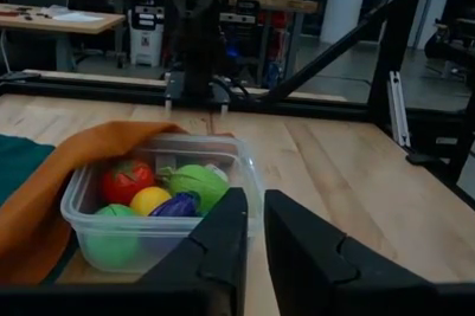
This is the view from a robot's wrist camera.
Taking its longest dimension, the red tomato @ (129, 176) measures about 5cm.
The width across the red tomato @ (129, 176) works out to 4cm.
